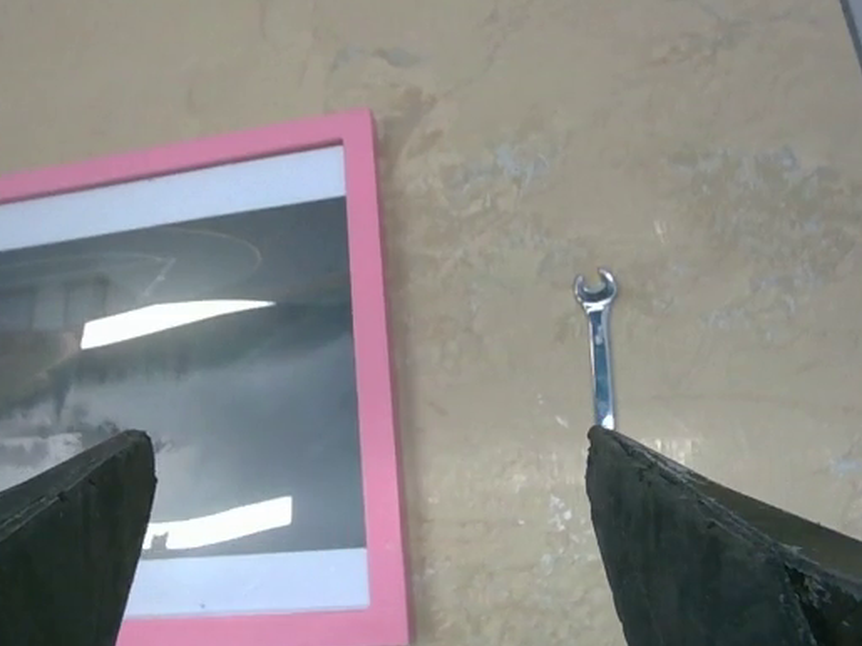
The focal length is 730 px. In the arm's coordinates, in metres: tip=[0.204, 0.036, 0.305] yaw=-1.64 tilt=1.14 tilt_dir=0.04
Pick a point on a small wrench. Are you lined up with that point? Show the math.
Small wrench: at (591, 298)
Spot straight below the gripper: (488, 517)
Error right in the picture: about 0.069 m
Error up in the picture: about 0.127 m
Picture right, in the arm's axes = (cos(yaw), sin(yaw)) = (cos(-1.64), sin(-1.64)) = (-0.069, -0.998)
Picture up, in the arm's axes = (-sin(yaw), cos(yaw)) = (0.998, -0.069)
Move = error right * picture right + error up * picture up = 0.069 * (-0.069, -0.998) + 0.127 * (0.998, -0.069) = (0.122, -0.078) m
New position = tip + move = (0.204, 0.036) + (0.122, -0.078) = (0.326, -0.042) m
Distance to move = sqrt(0.122^2 + (-0.078)^2) = 0.145 m
Lined up (within 0.02 m)? 0.145 >= 0.02, so no
